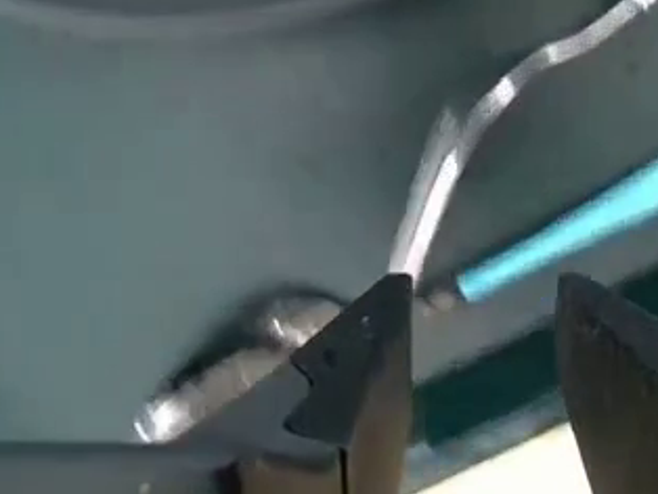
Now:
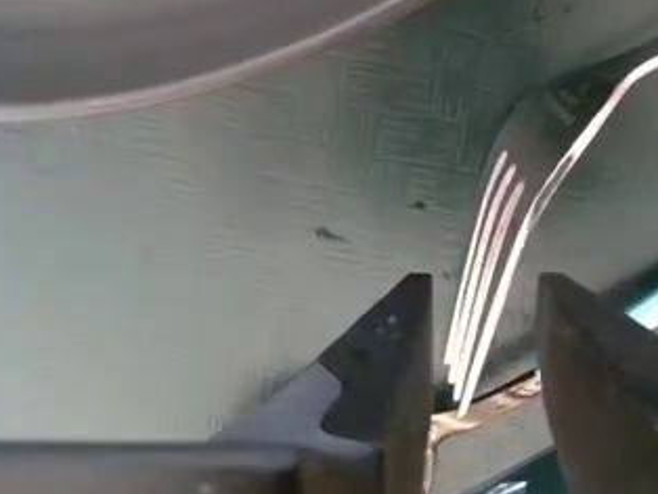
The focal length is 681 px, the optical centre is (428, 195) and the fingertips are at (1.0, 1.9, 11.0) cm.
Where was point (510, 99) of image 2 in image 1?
[452, 84]
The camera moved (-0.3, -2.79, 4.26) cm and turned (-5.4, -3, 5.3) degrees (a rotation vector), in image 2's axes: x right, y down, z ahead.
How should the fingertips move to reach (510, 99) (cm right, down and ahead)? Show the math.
In image 1: (452, 84)
Lens distortion: small
Corrected for the turn = (452, 84) rotated by (5.4, 3, -5.3) degrees = (475, 13)
Disparity in y = 13 - 99 = -86 px
Pixels from centre = 13 - 195 = -182 px
Depth = (focal length * move down - pixels from centre * move ahead) / disparity = (681 * (-2.79) - (-182) * 4.26) / (-86) = (-1899.99 - (-775.32)) / (-86) = -1124.67 / (-86) = 13.1 cm
Right of the camera = (x - centre x) * depth / focal length = (510 - 428) * 13.1 / 681 = 1.6 cm
Down from the camera = (y - centre y) * depth / focal length = (99 - 195) * 13.1 / 681 = -1.8 cm
From the fingertips = (right, down, depth) - fingertips = (1.6, -1.8, 13.1) - (1.0, 1.9, 11.0) = (0.6, -3.7, 2.1) cm
If I closed now, would that point be between the fingertips? no
